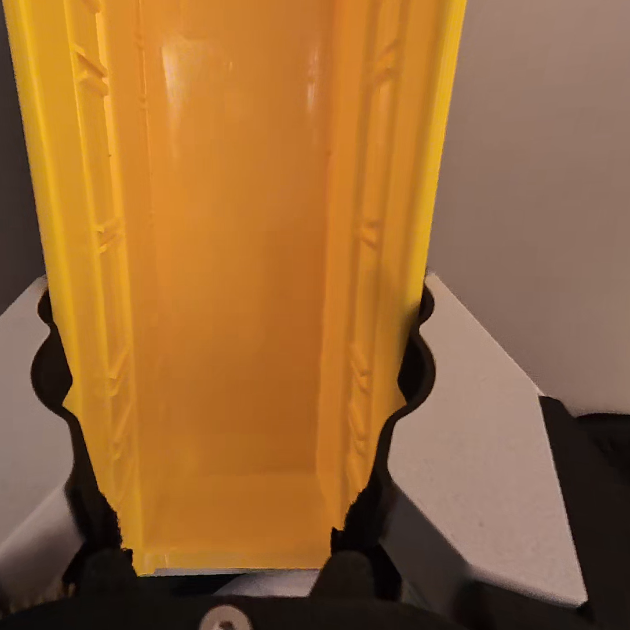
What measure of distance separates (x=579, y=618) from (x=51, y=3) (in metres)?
0.156

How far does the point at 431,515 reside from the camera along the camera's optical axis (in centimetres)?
6.9

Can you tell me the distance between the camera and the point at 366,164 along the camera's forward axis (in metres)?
0.156

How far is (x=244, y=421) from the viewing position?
234 millimetres

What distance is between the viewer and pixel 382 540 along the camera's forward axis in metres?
0.076

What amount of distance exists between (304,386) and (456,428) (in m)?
0.153

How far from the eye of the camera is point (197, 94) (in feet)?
0.605

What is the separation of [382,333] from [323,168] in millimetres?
91

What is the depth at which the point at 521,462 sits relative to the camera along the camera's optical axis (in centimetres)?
8.0

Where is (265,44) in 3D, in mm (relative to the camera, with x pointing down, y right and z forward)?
(-106, -21, 180)

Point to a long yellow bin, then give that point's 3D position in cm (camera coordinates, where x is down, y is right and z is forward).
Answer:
[234, 115], at (-8.3, -3.5, 18.9)

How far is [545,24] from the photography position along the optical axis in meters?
0.335

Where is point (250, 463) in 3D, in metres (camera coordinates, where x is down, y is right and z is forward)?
(0.075, -0.035, 0.233)

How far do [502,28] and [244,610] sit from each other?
0.375 meters

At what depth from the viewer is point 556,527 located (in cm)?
7.1
